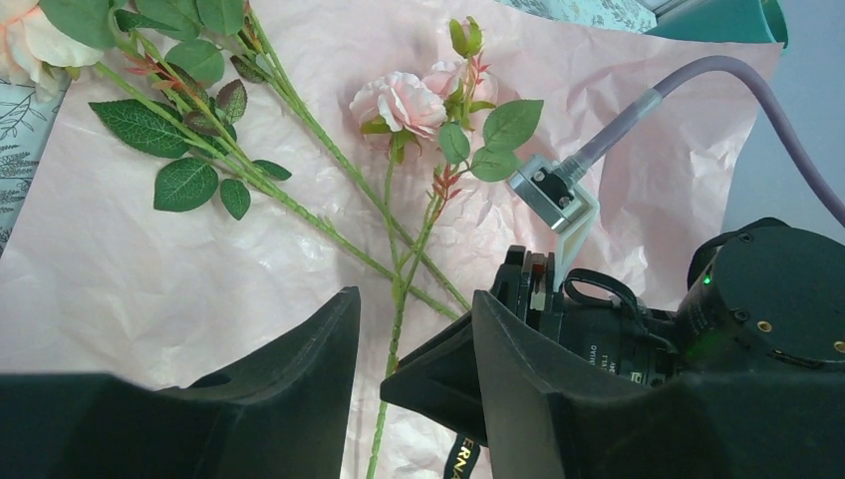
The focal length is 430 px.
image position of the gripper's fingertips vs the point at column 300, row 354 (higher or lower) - Higher
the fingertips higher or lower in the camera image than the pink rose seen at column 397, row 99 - Lower
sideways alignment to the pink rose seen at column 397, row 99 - Left by 19 millimeters
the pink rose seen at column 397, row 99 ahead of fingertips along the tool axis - 206 millimeters
